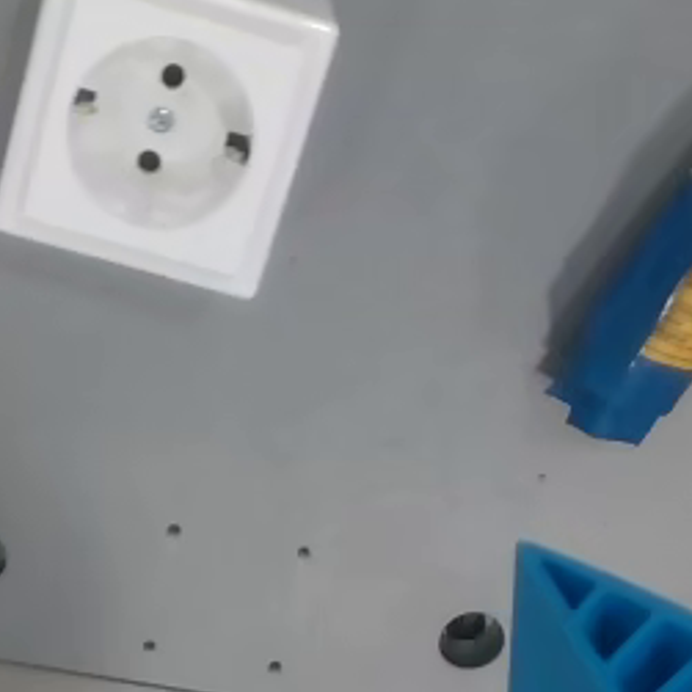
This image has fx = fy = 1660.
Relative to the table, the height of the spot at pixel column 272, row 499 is 0 millimeters.
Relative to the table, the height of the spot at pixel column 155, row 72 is 32 millimeters.
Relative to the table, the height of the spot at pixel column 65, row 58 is 48 millimeters.
